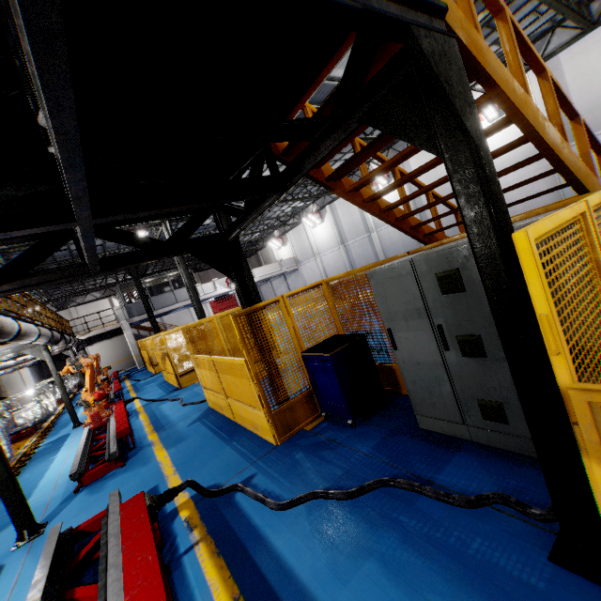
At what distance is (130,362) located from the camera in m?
27.8

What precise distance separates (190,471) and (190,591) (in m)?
2.36

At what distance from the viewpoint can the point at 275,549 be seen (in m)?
2.93

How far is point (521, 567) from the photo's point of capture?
2076 mm

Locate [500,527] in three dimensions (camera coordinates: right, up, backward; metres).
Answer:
(1.59, -1.80, -2.39)

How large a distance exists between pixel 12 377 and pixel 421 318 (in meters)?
31.8

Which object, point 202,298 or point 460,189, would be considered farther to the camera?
point 202,298

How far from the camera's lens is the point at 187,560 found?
10.5ft

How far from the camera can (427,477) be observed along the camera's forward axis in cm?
314

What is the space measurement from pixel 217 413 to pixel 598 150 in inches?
335

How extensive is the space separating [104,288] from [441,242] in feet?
128

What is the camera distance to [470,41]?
2.38m

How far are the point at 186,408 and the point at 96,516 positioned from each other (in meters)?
4.59

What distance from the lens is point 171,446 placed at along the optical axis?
20.9 ft

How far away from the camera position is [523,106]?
110 inches

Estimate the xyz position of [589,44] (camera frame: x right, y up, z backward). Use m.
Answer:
(12.21, 10.82, -12.71)

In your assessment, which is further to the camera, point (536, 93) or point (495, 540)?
point (536, 93)

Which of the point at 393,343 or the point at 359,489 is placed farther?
the point at 393,343

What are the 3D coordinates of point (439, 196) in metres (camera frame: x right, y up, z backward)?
(2.62, 1.96, -5.68)

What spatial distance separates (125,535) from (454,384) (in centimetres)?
373

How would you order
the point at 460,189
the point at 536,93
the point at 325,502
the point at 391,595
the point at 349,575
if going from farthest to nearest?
the point at 536,93, the point at 325,502, the point at 349,575, the point at 391,595, the point at 460,189

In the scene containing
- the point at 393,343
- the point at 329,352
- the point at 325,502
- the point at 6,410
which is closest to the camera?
the point at 325,502

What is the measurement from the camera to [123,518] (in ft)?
10.7
